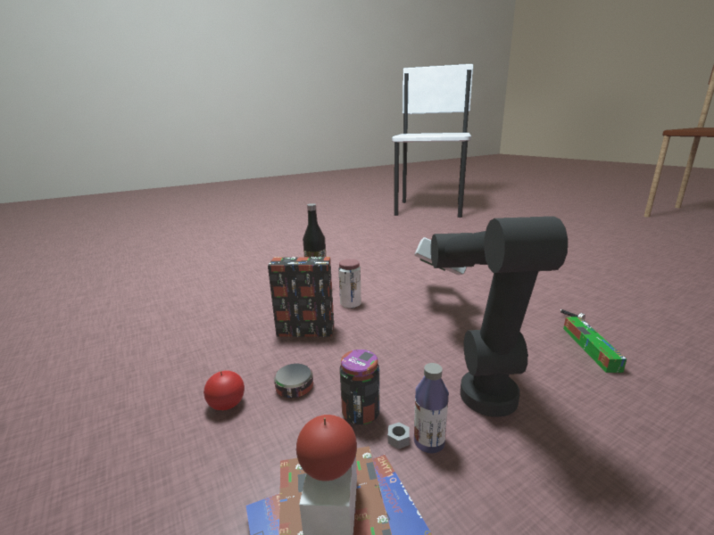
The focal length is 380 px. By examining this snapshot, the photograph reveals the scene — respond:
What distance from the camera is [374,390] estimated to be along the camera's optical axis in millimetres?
716

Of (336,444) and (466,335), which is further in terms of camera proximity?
(466,335)

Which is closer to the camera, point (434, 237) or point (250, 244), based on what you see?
point (434, 237)

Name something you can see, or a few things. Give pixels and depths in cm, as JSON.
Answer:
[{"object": "can", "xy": [294, 381], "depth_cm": 81.4}, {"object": "nut", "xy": [398, 440], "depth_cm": 67.5}, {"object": "jar", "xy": [360, 386], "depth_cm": 69.9}]

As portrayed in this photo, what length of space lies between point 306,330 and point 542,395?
23.21 inches

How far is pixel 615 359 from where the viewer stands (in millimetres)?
851

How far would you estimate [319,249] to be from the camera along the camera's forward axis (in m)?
1.26

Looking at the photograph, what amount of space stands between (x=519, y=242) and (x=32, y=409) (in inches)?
40.26

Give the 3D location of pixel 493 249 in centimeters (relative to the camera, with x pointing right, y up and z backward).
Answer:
(22.1, 3.0, -61.4)

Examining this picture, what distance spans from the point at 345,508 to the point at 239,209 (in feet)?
7.88

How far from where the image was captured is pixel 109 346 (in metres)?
1.03

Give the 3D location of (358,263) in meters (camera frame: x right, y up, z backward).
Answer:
(0.004, 0.012, -1.160)

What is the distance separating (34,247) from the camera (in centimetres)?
191.3

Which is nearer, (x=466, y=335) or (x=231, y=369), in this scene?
(x=466, y=335)

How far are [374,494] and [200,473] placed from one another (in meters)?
0.31

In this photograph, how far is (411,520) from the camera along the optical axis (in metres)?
0.54

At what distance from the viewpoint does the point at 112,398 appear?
2.729ft

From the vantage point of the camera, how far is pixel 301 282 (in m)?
0.99
